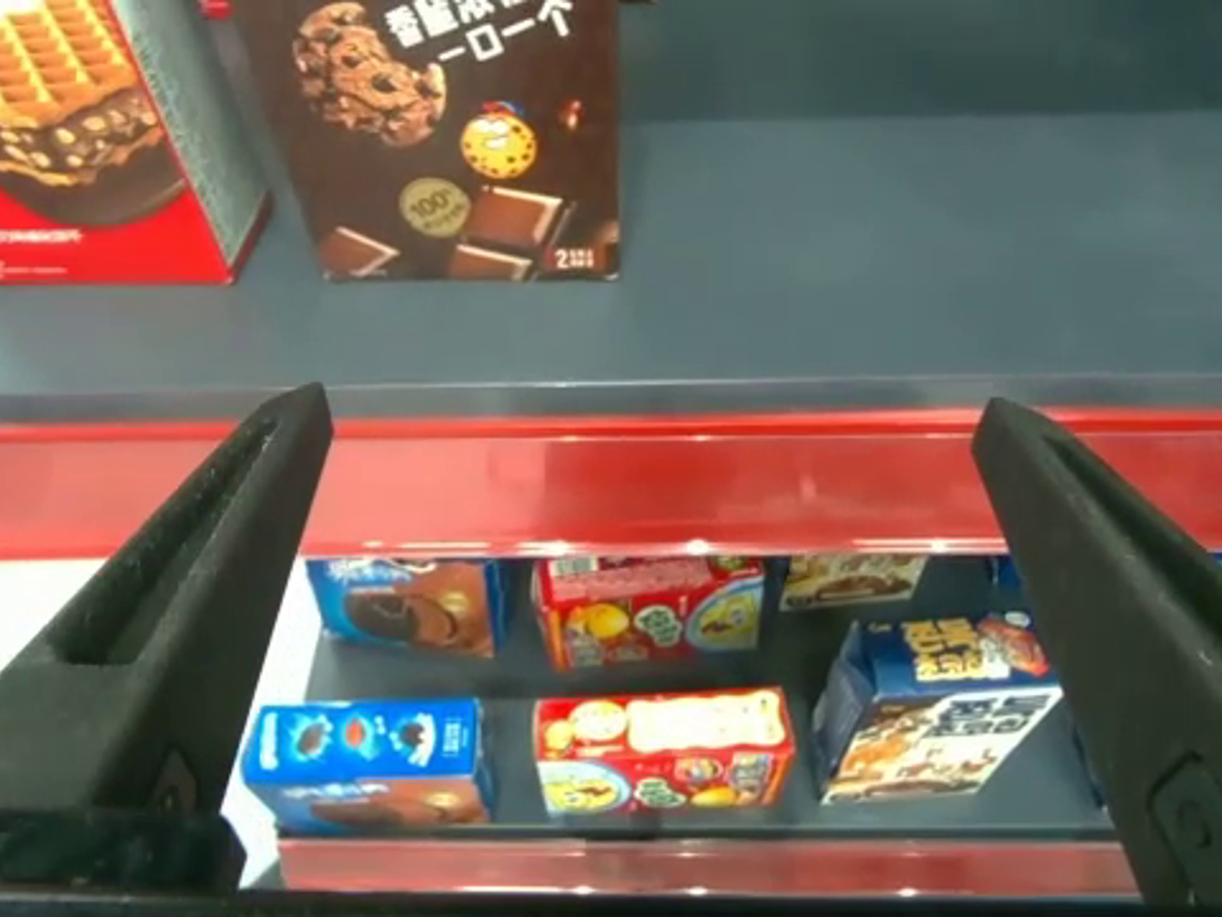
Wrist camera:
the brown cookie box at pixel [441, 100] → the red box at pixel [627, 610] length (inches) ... 14.8
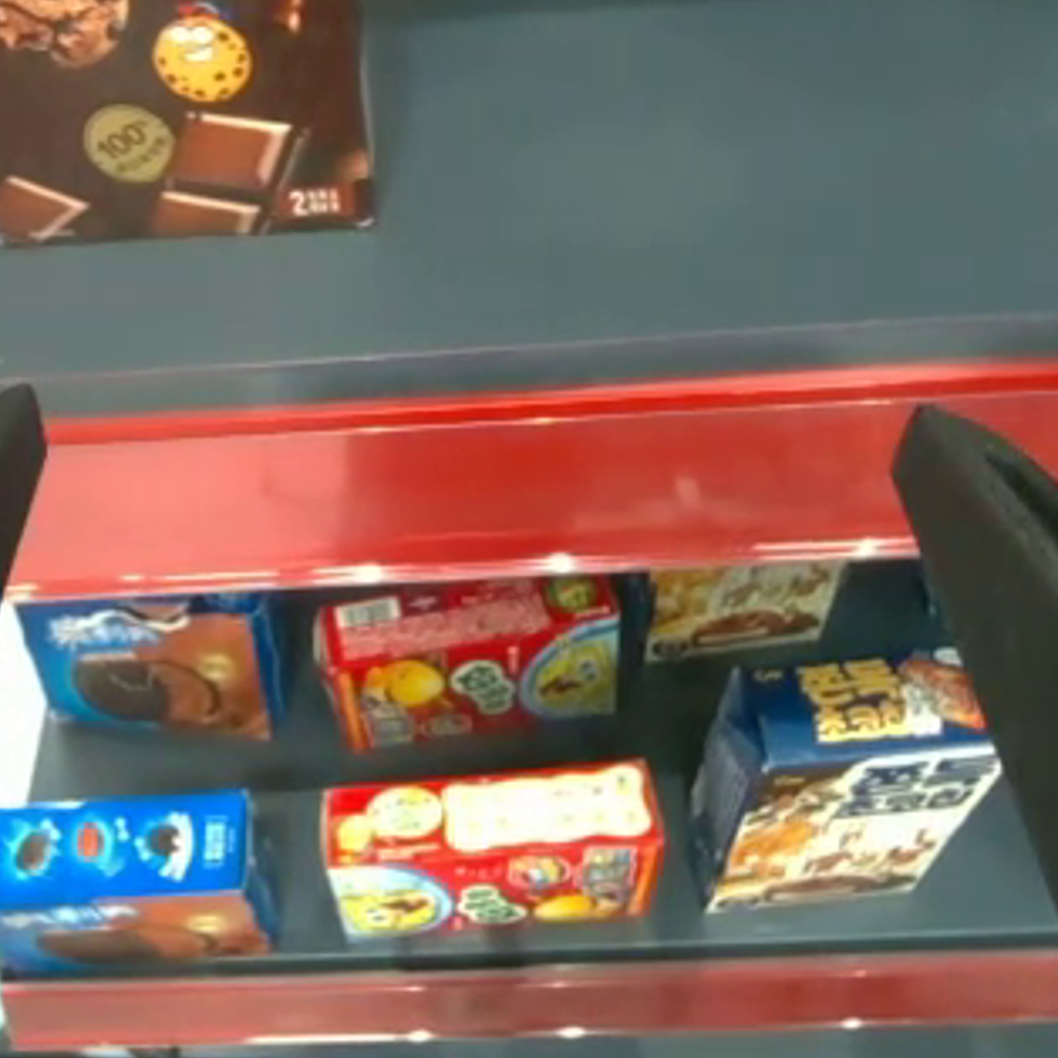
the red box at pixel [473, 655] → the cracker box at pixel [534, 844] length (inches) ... 3.8
